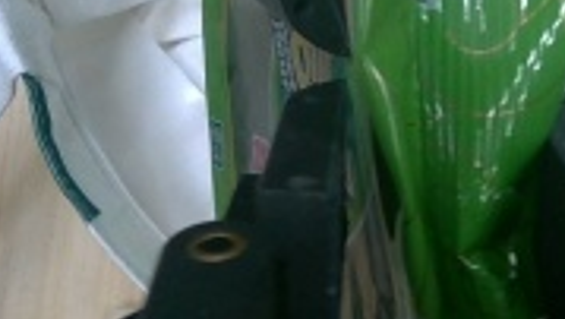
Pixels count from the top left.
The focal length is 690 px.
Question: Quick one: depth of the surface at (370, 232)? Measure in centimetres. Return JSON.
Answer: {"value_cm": 9}

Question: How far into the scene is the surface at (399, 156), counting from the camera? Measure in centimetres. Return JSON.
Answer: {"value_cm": 9}

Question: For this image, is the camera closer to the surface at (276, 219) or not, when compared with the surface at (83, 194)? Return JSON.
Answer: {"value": true}

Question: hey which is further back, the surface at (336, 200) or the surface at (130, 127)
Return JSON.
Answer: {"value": "surface at (130, 127)"}

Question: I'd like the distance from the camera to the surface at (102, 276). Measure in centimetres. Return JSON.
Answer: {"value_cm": 29}

